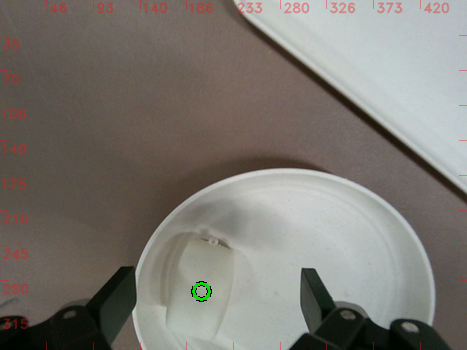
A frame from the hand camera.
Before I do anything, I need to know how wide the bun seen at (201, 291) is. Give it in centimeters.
Approx. 3.6cm

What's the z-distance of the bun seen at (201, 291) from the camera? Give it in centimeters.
Approx. 17.3cm

